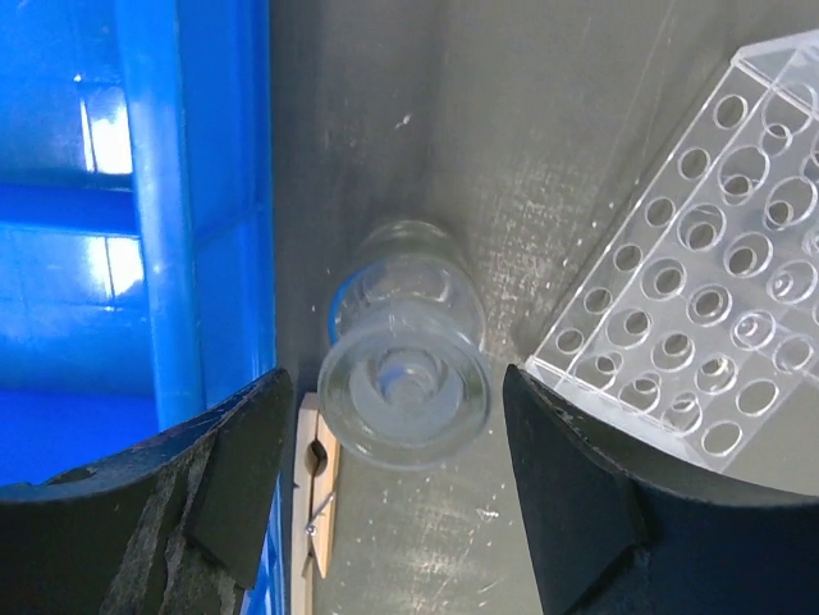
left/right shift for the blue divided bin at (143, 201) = left 5.2 cm
